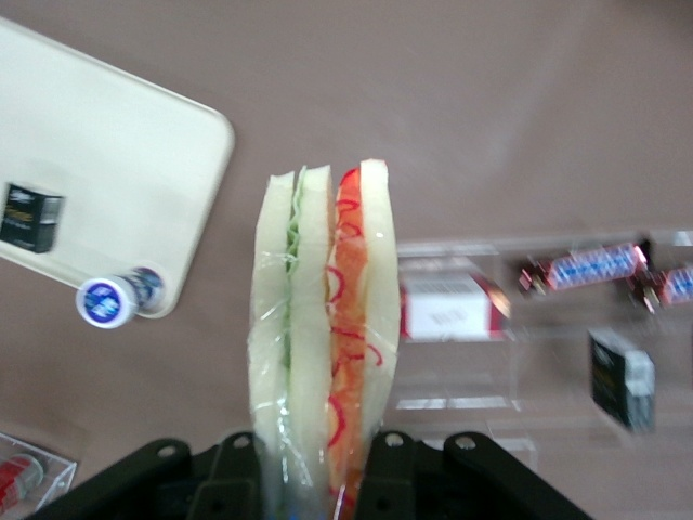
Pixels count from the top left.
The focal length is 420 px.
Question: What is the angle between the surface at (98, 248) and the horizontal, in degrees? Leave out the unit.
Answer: 1

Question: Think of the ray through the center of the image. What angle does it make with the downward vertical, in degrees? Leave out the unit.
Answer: 9

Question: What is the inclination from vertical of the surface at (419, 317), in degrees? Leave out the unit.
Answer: 90

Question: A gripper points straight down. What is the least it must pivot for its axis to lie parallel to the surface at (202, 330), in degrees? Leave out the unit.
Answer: 90

